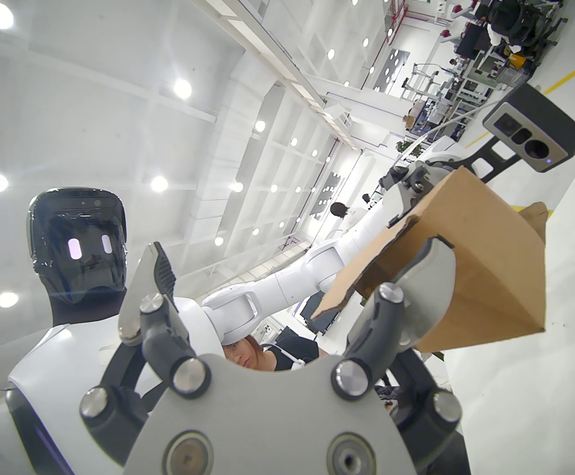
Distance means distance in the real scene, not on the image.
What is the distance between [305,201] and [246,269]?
2815 mm

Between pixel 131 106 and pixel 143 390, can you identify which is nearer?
pixel 143 390

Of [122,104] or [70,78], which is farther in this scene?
[122,104]

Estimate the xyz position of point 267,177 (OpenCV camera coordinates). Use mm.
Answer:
(-384, -1148, 5348)

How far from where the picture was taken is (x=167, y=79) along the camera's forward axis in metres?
3.21

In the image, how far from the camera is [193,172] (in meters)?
4.21

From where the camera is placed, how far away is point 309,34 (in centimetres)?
407.2

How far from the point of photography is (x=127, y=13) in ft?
8.10

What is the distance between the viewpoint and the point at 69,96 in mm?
2445

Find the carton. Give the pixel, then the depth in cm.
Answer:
(485, 261), 10.0 cm

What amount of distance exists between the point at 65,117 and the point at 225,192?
9.055 feet

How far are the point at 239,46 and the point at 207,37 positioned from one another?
0.64 metres

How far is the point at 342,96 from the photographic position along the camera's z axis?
14.593ft

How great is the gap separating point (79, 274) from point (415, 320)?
0.50 meters

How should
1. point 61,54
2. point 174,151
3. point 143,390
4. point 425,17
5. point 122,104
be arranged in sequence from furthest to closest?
point 425,17 → point 174,151 → point 122,104 → point 61,54 → point 143,390

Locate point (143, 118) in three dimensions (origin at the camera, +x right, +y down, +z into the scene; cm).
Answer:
(-213.3, -159.8, 319.1)

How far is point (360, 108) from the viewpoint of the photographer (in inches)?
171.06

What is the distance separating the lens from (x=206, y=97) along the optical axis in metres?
3.79
